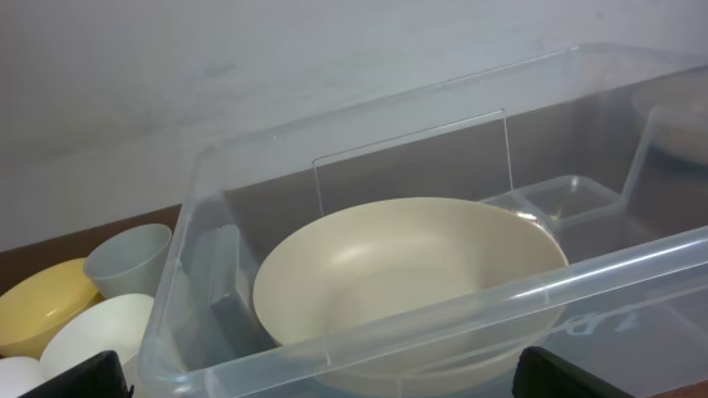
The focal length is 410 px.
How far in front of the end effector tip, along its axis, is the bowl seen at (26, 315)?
About 25.3 cm along the axis.
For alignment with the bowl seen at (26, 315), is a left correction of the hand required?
Yep
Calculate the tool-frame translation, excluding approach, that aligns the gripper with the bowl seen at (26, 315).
Move 30.0 cm left and 18.7 cm down.
